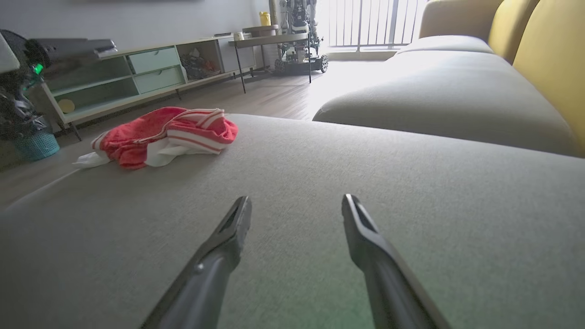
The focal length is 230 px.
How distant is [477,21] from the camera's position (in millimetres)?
1904

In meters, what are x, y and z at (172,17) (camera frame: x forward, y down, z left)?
(2.208, -1.675, 1.226)

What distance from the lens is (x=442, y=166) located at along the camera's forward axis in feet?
0.81

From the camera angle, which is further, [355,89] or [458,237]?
[355,89]

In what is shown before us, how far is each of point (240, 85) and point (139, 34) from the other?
103.8cm

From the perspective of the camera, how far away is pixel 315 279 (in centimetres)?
15.5

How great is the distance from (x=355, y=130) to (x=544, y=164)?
8.95 inches

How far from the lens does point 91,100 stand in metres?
1.75

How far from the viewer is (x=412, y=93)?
557 millimetres

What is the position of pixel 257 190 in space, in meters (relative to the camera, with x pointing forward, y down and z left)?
(0.241, 0.008, 0.039)

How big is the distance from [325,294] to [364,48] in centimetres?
418.5

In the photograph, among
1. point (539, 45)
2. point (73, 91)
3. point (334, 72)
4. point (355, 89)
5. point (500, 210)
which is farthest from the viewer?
point (334, 72)

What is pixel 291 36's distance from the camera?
222.8 centimetres

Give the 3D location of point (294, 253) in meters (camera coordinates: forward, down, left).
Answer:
(0.173, 0.054, 0.000)

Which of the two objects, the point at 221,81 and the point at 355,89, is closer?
the point at 355,89

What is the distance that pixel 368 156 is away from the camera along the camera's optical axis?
0.28 meters

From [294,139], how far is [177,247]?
0.721ft

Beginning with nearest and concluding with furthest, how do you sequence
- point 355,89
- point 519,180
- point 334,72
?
point 519,180, point 355,89, point 334,72

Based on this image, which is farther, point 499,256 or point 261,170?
point 261,170

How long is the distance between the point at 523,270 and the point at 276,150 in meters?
0.27

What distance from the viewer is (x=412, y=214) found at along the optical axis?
189 millimetres

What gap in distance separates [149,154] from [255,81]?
2.72 metres

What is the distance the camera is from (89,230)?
23.1cm
